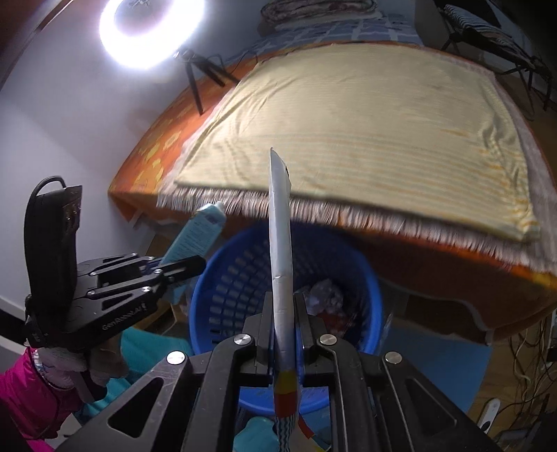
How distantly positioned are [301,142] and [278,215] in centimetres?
18.4

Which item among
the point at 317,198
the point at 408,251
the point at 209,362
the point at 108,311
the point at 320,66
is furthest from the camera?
the point at 320,66

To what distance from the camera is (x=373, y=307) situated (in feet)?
0.645

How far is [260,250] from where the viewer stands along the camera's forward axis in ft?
1.110

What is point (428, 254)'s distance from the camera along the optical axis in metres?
0.168

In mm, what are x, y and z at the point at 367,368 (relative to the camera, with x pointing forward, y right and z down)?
(62, 31, 45)

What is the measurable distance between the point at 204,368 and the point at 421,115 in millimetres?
334

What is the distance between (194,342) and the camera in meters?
0.258

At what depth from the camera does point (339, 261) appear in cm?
31.0

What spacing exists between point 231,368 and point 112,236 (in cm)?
91.3

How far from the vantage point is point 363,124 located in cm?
22.8

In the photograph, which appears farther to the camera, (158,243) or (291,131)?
(158,243)

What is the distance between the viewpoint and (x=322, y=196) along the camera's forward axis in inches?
8.31

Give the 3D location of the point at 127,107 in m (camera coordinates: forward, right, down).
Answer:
(0.581, -0.631, -0.552)

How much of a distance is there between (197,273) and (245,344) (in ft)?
0.430

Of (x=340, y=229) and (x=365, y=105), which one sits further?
(x=365, y=105)

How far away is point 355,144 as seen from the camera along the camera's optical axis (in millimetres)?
221
